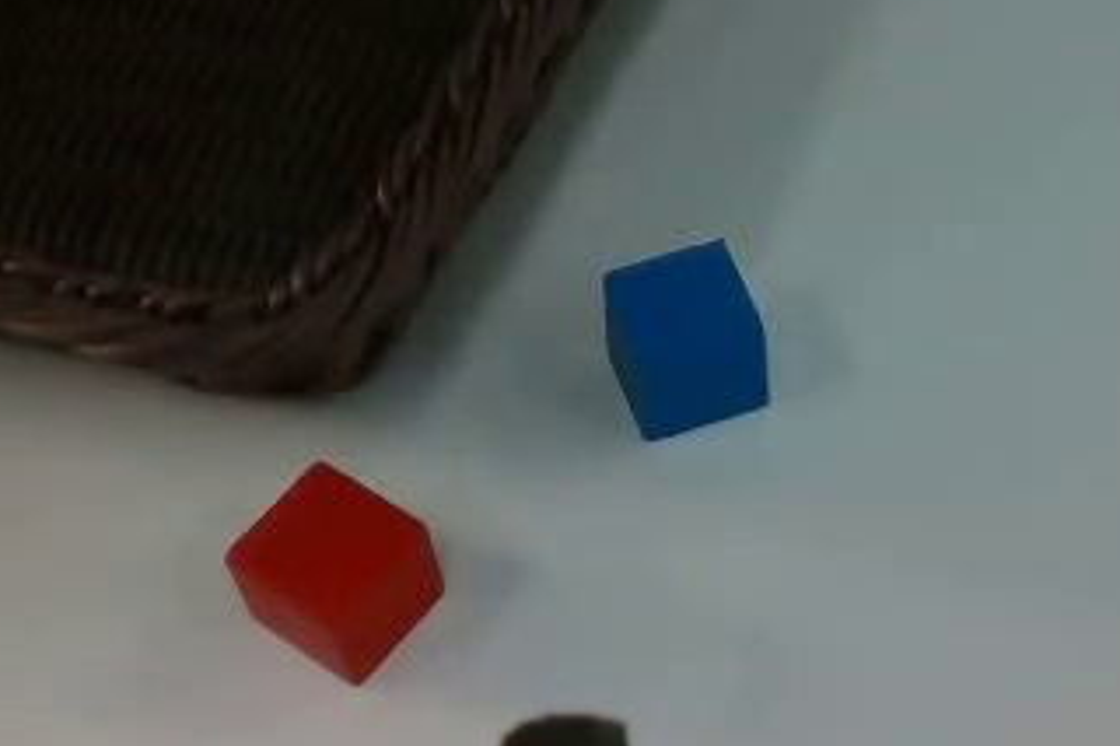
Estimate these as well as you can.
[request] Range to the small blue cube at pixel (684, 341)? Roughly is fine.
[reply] Maybe 46 centimeters.
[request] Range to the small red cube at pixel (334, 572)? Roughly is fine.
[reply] Maybe 43 centimeters.
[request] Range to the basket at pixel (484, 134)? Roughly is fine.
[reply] Maybe 48 centimeters.
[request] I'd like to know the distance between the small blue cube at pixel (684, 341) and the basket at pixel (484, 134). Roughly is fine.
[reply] It's about 7 centimeters.
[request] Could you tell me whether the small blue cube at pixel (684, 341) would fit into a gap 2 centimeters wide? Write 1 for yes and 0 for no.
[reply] 0
